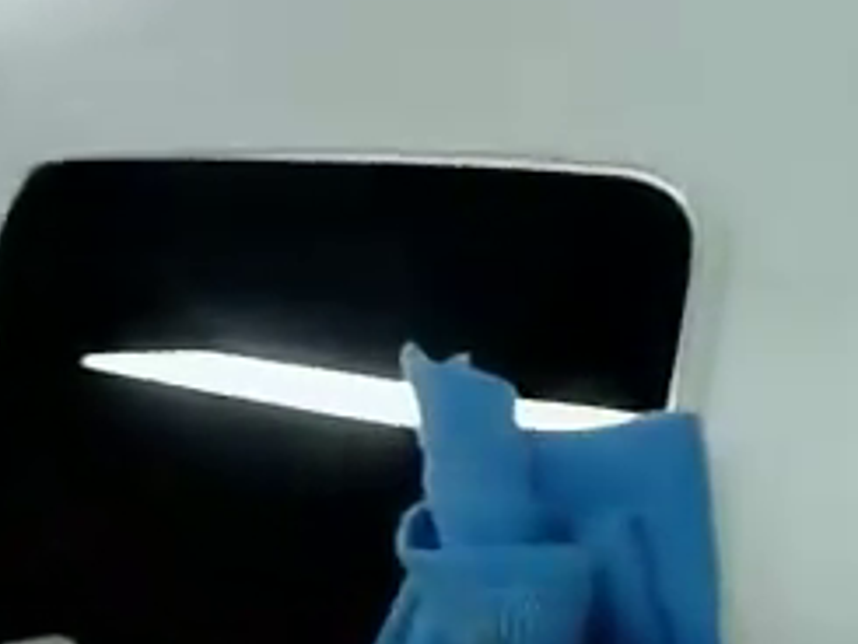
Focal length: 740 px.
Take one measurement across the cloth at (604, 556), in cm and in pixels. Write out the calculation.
Actual span ≈ 5.2 cm
Endpoints: (402, 526), (717, 574)
Span in the image = √((717 - 402)² + (574 - 526)²) = 319 px
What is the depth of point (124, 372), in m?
0.182
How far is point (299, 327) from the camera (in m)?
0.169
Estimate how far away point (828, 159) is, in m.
0.151
